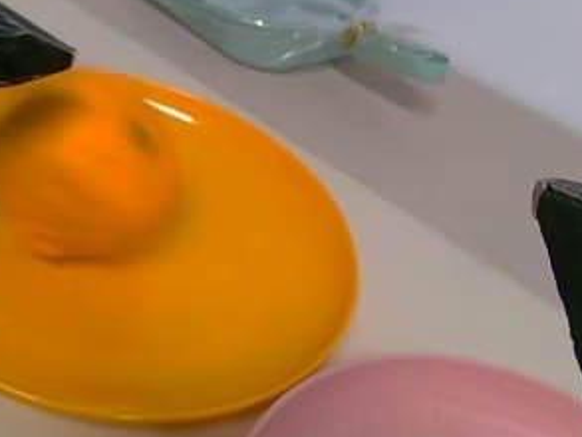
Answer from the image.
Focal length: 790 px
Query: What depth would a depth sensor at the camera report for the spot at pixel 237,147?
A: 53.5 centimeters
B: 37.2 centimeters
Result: B
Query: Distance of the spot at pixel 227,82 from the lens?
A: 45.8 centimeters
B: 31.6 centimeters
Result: A
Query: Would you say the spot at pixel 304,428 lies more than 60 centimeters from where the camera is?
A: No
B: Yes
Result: A
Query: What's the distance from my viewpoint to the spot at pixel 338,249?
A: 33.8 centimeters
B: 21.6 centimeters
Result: A
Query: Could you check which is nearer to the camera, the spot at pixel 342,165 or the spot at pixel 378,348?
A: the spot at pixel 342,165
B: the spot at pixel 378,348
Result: B
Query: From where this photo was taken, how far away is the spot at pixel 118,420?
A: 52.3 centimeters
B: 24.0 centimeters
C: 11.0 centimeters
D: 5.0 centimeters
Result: B
